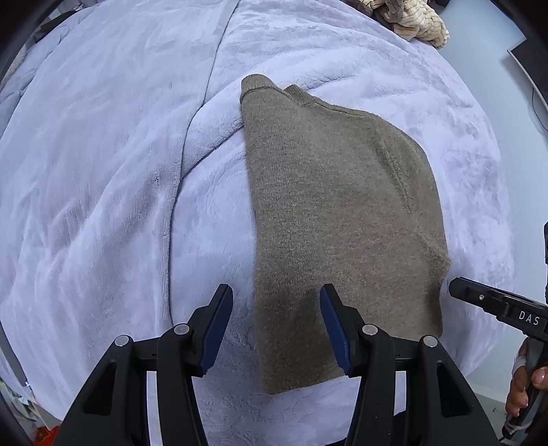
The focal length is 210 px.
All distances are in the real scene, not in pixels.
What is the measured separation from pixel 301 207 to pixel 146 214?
0.141 m

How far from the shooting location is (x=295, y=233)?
0.484 ft

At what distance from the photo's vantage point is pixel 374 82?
247 mm

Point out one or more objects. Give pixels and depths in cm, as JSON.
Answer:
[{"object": "pale lavender plush blanket", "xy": [102, 171], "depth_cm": 17.0}]

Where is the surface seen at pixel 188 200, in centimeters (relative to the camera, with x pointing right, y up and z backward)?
(-8.3, 3.1, -18.8)

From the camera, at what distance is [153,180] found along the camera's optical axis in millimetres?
170

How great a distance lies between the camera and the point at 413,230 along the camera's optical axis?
7.17 inches

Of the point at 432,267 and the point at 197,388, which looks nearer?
the point at 197,388

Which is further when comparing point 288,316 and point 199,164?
point 199,164

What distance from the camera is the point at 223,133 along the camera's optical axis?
0.656 ft

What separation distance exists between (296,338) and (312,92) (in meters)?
0.274

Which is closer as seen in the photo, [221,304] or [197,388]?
[221,304]

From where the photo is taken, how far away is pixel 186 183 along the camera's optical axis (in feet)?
0.633

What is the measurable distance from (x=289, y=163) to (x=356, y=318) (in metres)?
0.117

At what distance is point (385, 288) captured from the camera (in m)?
0.163

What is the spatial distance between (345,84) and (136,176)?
29.2 cm

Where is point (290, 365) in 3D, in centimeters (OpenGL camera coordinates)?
(1.1, -10.1, -14.0)

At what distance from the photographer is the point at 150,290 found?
16.1cm
